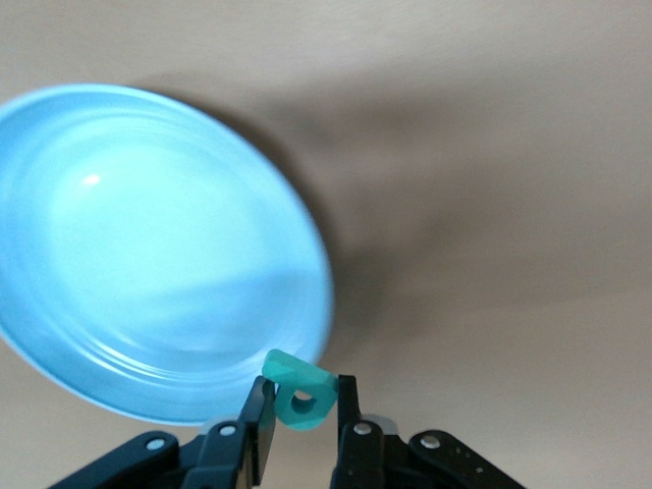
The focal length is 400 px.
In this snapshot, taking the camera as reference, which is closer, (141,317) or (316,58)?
(316,58)

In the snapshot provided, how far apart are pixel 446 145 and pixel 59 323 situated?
24.0cm

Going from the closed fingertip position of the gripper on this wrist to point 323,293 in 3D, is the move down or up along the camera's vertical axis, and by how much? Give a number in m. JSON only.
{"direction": "up", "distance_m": 0.040}

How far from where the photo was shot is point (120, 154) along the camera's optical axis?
0.193 metres

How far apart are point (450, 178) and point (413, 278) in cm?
5.7

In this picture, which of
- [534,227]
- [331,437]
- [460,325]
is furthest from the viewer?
[331,437]

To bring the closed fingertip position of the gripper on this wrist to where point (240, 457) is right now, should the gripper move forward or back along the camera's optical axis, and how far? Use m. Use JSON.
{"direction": "back", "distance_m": 0.063}

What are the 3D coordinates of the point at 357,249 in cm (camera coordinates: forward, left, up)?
(20.8, -1.5, 0.0)

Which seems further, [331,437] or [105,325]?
[331,437]

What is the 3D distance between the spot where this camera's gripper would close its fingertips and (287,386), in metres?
0.021

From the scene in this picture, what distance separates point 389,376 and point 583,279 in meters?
0.120

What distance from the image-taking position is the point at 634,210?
7.36 inches

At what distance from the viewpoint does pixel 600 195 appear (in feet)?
0.608

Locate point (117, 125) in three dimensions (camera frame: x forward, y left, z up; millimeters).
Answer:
(185, 100, 58)

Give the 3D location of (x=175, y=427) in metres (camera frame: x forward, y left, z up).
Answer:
(0.273, 0.107, -0.124)

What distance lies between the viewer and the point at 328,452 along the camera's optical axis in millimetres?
274

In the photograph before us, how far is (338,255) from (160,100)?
110 millimetres

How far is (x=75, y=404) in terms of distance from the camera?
0.277 m

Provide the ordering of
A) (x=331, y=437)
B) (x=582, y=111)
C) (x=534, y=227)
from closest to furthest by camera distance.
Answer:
1. (x=582, y=111)
2. (x=534, y=227)
3. (x=331, y=437)

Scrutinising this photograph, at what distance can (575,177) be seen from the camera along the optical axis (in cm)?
18.3

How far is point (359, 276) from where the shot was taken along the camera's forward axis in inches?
8.46

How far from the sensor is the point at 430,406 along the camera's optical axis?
0.816ft

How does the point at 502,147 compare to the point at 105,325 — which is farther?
the point at 105,325

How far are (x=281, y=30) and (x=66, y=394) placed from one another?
0.275 m

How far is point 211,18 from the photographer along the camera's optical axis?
0.168m

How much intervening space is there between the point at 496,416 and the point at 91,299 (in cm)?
25.8

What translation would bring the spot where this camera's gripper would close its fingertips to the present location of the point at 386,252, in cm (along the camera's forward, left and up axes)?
(4.3, -4.0, 6.1)
